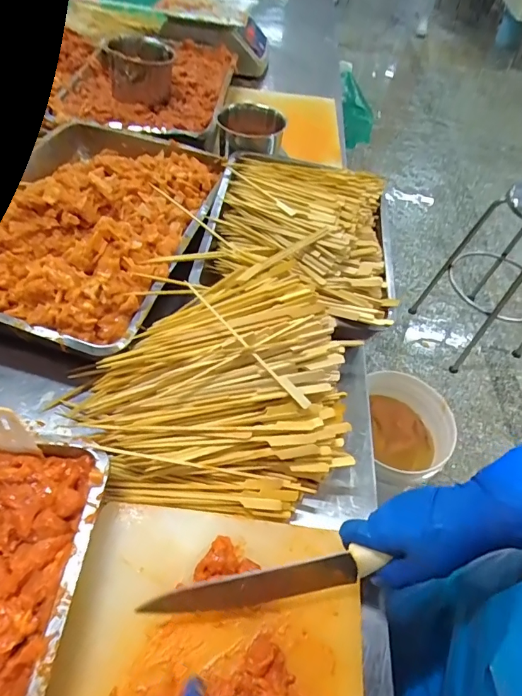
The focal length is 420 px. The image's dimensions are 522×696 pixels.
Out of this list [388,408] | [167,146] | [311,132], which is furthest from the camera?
[388,408]

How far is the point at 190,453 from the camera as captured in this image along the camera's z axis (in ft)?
1.501

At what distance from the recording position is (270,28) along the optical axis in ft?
6.722

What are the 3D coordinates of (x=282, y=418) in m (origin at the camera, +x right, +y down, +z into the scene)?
(0.024, 0.077, 0.458)

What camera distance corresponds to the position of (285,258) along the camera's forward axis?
0.612 m

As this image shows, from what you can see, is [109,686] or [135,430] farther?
[135,430]

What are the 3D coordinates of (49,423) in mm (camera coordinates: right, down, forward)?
(-258, 92, 515)

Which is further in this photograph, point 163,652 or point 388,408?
point 388,408

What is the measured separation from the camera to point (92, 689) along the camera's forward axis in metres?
0.357

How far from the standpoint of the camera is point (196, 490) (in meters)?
0.461

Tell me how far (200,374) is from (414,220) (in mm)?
2262

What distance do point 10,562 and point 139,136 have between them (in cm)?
77.0

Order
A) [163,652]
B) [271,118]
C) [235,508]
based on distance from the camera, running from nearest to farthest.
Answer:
[163,652] < [235,508] < [271,118]

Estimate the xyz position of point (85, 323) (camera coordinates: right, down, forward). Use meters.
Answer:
(-0.210, -0.030, 0.505)

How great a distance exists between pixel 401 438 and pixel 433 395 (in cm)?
15.3

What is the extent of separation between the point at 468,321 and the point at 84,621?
1899 millimetres

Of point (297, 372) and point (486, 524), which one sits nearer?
point (486, 524)

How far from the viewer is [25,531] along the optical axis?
1.288 feet

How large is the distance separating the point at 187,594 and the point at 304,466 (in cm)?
16.7

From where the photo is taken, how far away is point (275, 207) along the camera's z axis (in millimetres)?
655

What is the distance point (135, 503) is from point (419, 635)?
1.220 feet

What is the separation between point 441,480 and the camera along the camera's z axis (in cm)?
141.2

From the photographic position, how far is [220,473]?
0.464m
